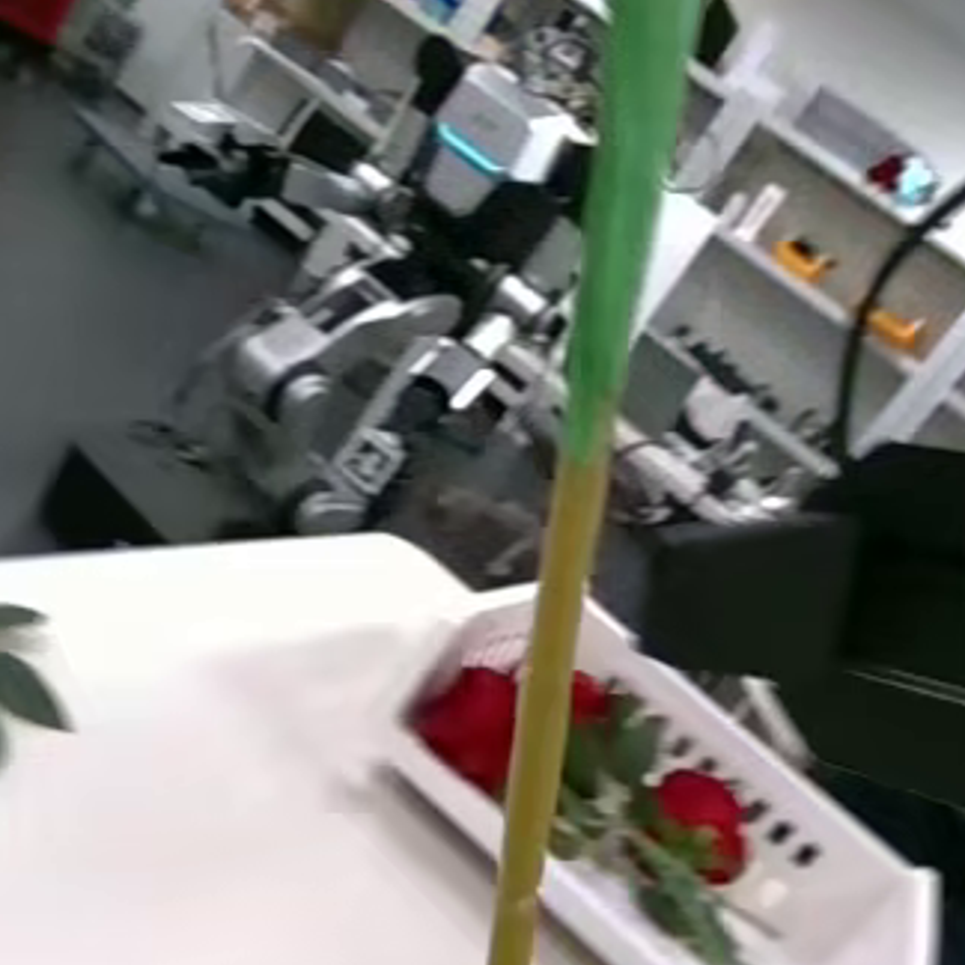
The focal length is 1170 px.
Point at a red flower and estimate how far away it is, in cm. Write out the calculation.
Position in the image: (686, 796)
Endpoints: (674, 773), (743, 867)
Span in the image = √((743 - 674)² + (867 - 773)²) = 117 px
Actual span ≈ 8.5 cm
Depth = focal length × actual span / span in the image = 1170 × 8.5 / 117 = 85.0 cm
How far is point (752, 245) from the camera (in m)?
5.158
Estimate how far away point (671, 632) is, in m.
0.188
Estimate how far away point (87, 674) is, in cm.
64.9
